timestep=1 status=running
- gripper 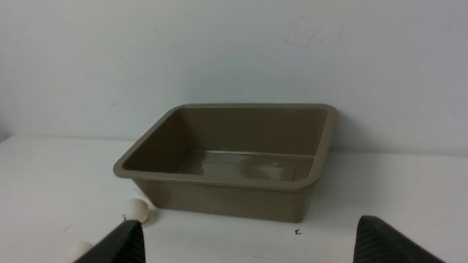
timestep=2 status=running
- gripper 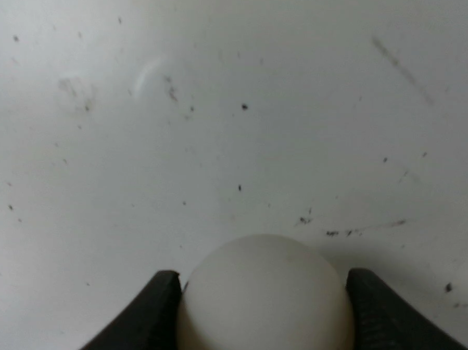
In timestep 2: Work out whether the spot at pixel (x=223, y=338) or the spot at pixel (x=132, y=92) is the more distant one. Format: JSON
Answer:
{"answer": "spot at pixel (x=132, y=92)"}
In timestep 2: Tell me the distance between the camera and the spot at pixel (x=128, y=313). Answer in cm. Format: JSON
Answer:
{"answer_cm": 9.3}
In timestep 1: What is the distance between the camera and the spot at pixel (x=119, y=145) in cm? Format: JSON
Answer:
{"answer_cm": 83.7}
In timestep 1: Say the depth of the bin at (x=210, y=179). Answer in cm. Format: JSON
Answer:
{"answer_cm": 50.9}
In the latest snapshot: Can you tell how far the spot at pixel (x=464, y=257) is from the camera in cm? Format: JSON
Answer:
{"answer_cm": 13.2}
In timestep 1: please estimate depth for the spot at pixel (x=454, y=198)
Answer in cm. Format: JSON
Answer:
{"answer_cm": 53.2}
